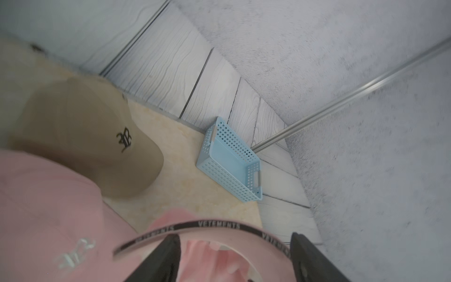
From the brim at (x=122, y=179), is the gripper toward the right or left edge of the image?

right

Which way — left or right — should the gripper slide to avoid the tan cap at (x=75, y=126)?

right

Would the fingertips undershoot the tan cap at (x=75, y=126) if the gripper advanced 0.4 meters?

no

